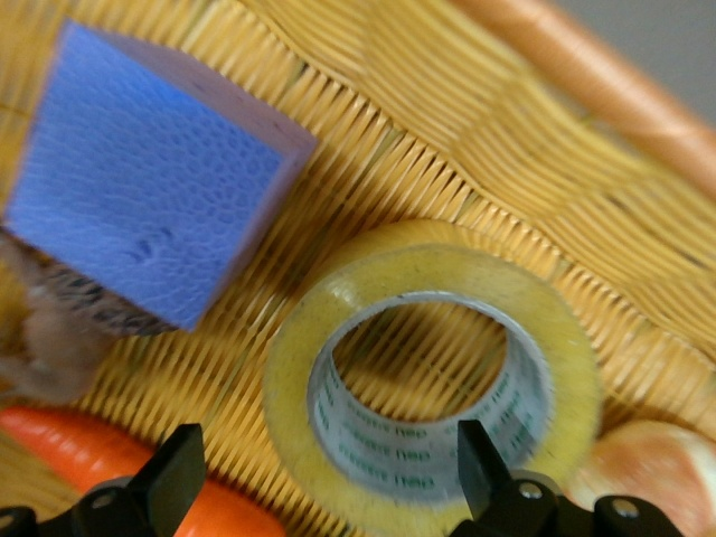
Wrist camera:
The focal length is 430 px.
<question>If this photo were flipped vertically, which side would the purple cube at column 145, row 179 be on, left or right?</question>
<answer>left</answer>
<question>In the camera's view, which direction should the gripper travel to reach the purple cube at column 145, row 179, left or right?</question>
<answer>left</answer>
